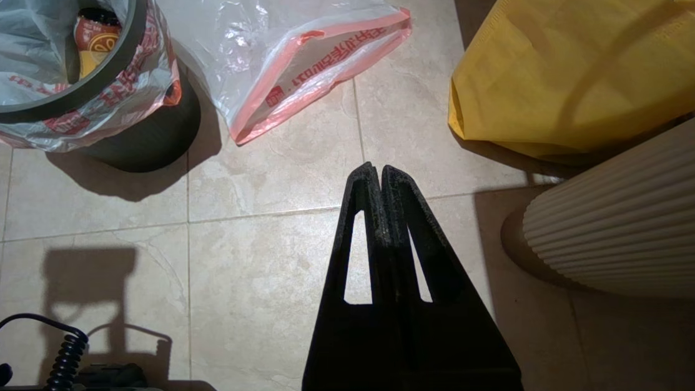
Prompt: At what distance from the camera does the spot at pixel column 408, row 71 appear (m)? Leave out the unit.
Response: 0.73

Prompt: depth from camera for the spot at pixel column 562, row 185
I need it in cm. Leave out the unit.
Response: 51

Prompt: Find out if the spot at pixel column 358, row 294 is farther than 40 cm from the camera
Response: Yes.

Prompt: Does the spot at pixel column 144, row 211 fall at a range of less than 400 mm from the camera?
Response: No.

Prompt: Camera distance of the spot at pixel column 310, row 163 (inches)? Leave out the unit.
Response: 27

